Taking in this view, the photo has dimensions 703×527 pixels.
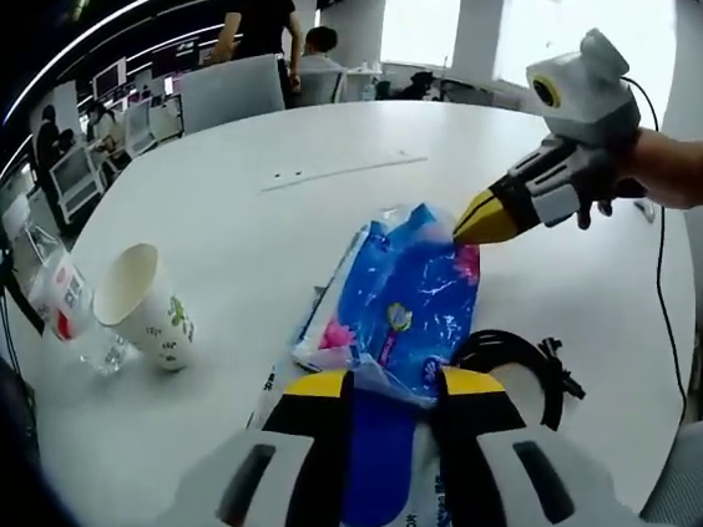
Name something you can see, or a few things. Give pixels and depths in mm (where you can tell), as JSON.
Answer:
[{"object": "clear plastic bottle", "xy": [64, 314]}, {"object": "black cable", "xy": [516, 359]}, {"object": "big white table", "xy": [273, 227], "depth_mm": 294}, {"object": "blue plastic pack", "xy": [398, 308], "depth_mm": 164}, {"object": "paper cup", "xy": [142, 320]}]

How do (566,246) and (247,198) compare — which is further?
(247,198)

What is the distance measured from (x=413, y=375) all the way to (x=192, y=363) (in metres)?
0.168

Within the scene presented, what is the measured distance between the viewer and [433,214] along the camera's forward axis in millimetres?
196

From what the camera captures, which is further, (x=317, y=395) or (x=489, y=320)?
(x=489, y=320)

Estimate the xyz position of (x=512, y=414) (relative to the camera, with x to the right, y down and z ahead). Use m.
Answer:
(0.051, 0.050, 0.064)

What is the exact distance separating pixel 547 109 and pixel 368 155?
1.129 ft

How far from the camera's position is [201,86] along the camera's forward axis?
30.69 inches

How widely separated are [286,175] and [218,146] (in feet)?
1.020

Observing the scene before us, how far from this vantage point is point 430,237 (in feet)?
0.618

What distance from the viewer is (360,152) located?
45.4 cm

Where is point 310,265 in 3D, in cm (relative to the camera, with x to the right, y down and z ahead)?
(-3.8, 0.2, 24.7)

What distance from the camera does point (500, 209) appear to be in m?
0.155

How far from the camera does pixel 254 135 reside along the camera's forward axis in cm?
57.9

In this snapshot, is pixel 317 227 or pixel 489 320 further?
pixel 317 227

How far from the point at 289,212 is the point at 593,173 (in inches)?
12.07

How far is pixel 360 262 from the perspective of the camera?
7.08 inches

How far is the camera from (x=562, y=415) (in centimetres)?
12.5
